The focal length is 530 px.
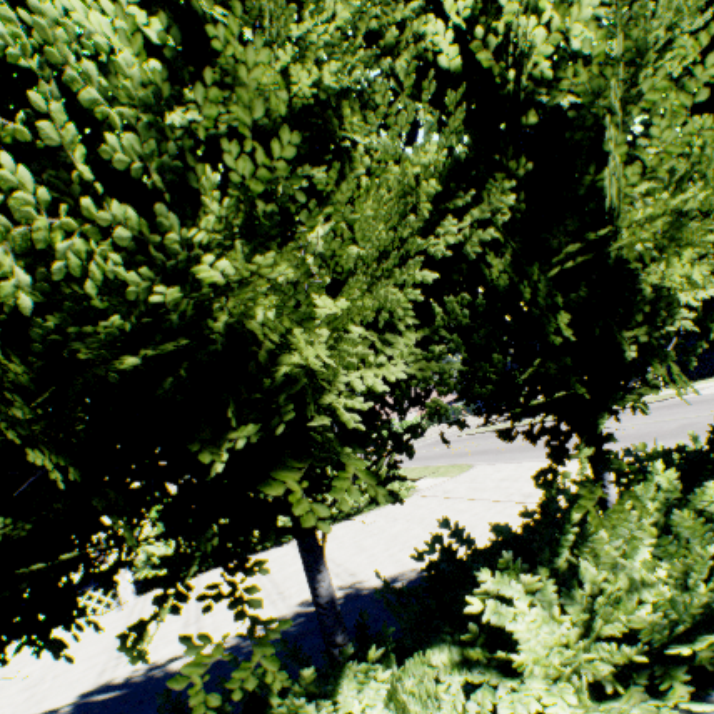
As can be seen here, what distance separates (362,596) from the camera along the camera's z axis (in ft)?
26.2

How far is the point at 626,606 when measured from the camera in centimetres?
324

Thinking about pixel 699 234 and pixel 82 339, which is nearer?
pixel 82 339

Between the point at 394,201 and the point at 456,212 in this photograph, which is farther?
the point at 456,212

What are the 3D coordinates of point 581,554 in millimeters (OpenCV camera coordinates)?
(1682, 1481, 3709)

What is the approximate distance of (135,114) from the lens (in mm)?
2227

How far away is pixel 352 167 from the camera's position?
126 inches

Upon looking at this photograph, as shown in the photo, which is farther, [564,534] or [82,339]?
[564,534]

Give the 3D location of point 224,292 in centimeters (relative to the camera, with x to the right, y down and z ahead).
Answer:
(-53, -25, 230)

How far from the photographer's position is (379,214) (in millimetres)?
2785

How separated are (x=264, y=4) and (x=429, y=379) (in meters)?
1.87

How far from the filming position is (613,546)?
367 cm

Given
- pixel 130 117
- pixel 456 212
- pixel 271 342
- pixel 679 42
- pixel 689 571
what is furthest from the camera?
pixel 456 212

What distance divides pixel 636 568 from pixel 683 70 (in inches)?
174

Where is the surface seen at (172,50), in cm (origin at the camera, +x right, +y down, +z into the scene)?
(-71, -119, 232)

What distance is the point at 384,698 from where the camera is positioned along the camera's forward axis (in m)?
3.22

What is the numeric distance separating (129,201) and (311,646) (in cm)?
568

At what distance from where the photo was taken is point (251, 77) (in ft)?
7.04

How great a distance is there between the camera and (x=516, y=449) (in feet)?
67.6

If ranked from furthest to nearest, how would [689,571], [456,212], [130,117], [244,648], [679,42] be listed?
[244,648], [456,212], [689,571], [679,42], [130,117]

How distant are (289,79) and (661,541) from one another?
145 inches

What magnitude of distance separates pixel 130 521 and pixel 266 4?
2357mm

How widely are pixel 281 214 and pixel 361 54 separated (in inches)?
44.2
